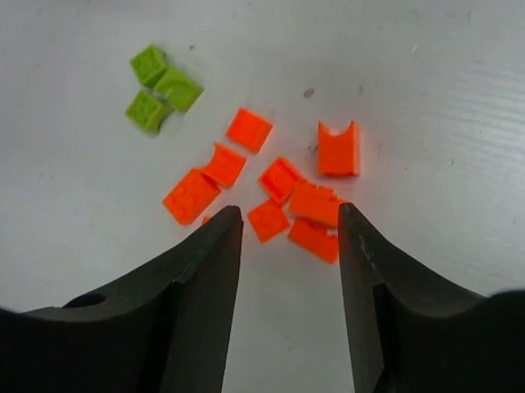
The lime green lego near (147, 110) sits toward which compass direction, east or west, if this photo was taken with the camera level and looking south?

east

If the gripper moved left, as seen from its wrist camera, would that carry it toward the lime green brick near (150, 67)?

yes

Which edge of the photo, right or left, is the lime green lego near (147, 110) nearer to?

left

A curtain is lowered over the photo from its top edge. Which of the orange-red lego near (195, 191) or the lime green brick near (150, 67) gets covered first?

the lime green brick

